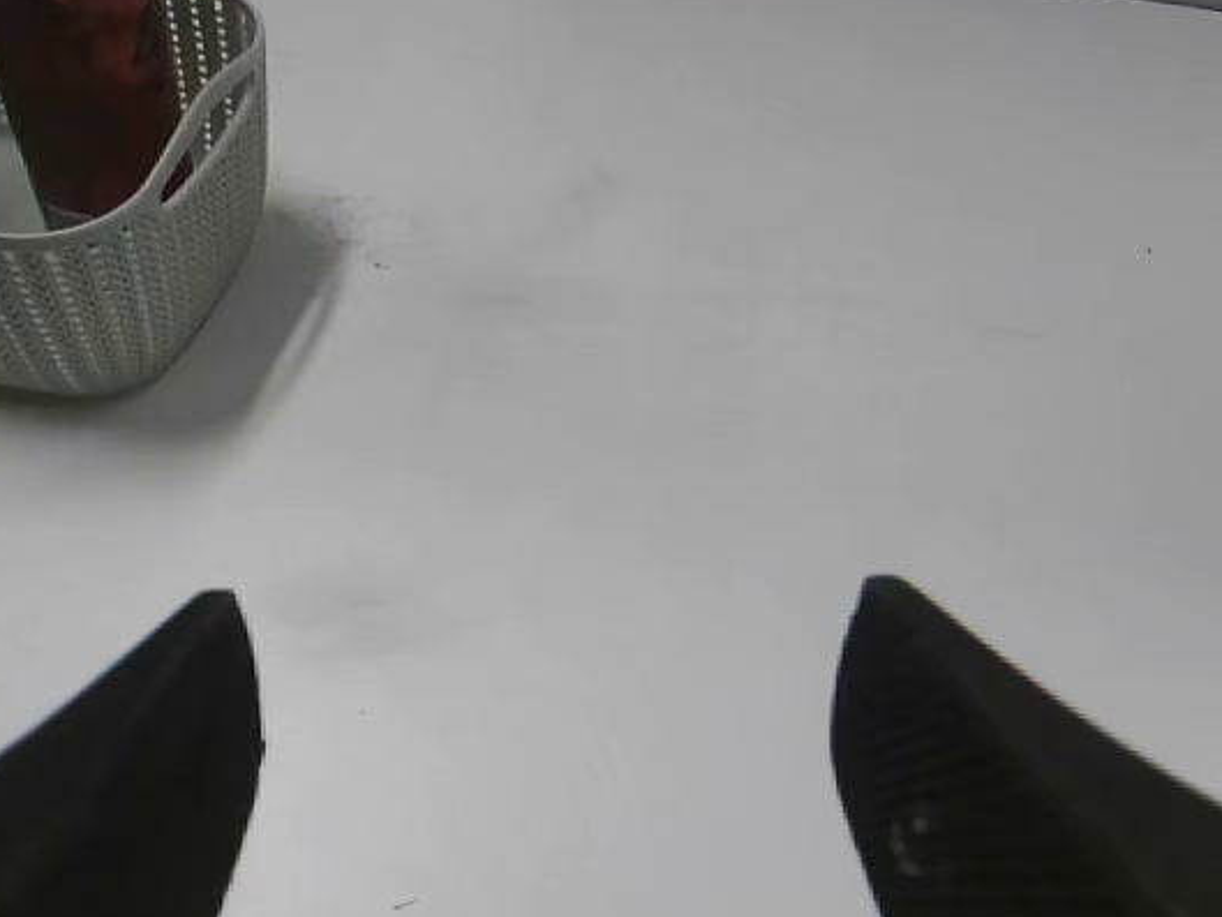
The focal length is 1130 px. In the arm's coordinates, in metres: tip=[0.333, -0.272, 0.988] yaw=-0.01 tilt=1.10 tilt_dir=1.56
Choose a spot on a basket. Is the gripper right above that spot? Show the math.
Basket: at (86, 310)
Spot straight below the gripper: below the image
Error right in the image ≈ -0.140 m
Error up in the image ≈ 0.201 m
Image right, in the arm's axes = (cos(yaw), sin(yaw)) = (cos(-0.01), sin(-0.01)) = (1.000, -0.010)
Image up, in the arm's axes = (-sin(yaw), cos(yaw)) = (0.010, 1.000)
Move = error right · image right + error up · image up = -0.140 · (1.000, -0.010) + 0.201 · (0.010, 1.000) = (-0.138, 0.202) m
Target = tip + move = (0.333, -0.272) + (-0.138, 0.202) = (0.195, -0.070) m
Distance to move = √((-0.138)² + 0.202²) = 0.245 m
Lined up (within 0.02 m)? 0.245 ≥ 0.02, so no
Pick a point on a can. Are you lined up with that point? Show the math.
Can: at (65, 5)
Spot straight below the gripper: below the image
Error right in the image ≈ -0.143 m
Error up in the image ≈ 0.266 m
Image right, in the arm's axes = (cos(yaw), sin(yaw)) = (cos(-0.01), sin(-0.01)) = (1.000, -0.010)
Image up, in the arm's axes = (-sin(yaw), cos(yaw)) = (0.010, 1.000)
Move = error right · image right + error up · image up = -0.143 · (1.000, -0.010) + 0.266 · (0.010, 1.000) = (-0.140, 0.267) m
Target = tip + move = (0.333, -0.272) + (-0.140, 0.267) = (0.193, -0.005) m
Distance to move = √((-0.140)² + 0.267²) = 0.301 m
Lined up (within 0.02 m)? 0.301 ≥ 0.02, so no
